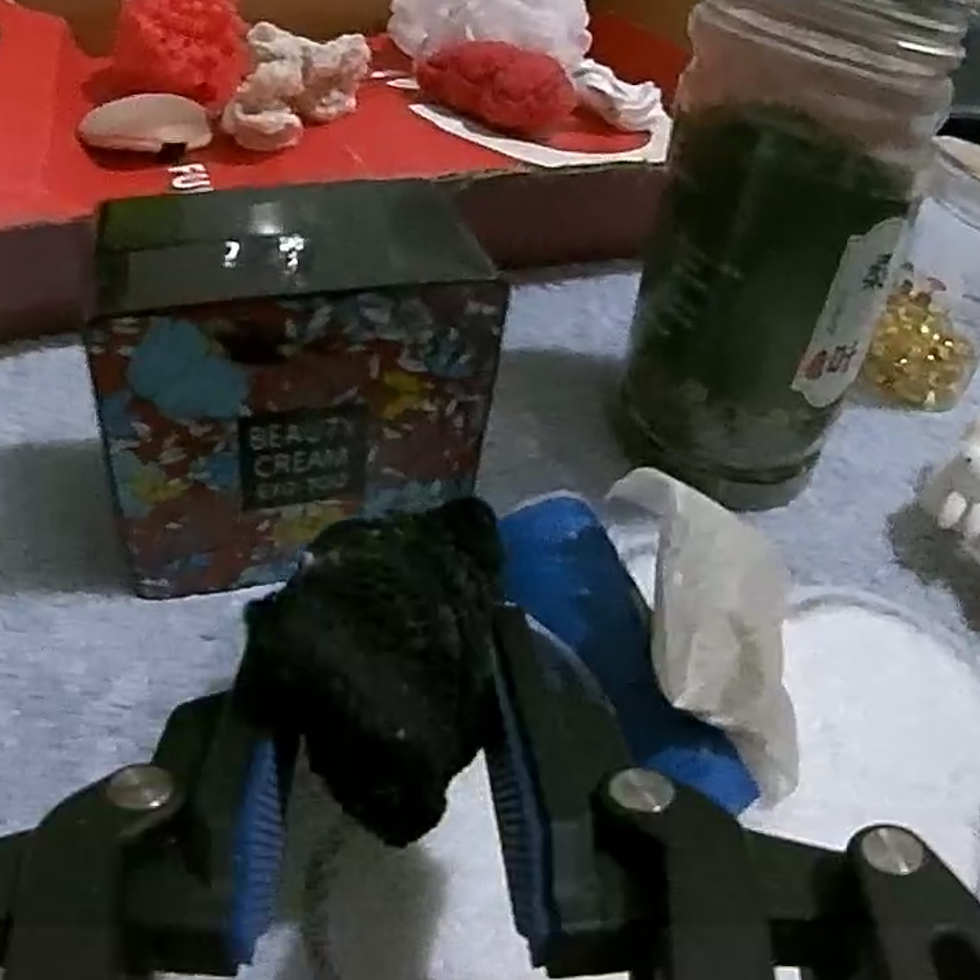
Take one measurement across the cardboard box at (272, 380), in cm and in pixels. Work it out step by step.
Actual span ≈ 6.6 cm
Opposite edges: (97, 404), (499, 351)
Apparent span = √((499 - 97)² + (404 - 351)²) = 405 px
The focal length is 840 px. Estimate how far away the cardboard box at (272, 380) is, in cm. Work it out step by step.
Depth = focal length · actual span / apparent span = 840 · 6.6 / 405 = 13.7 cm
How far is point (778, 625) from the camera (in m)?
0.13
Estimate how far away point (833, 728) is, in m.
0.14
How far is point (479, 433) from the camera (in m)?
0.15
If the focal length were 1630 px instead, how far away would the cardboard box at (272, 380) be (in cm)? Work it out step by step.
Depth = focal length · actual span / apparent span = 1630 · 6.6 / 405 = 26.6 cm
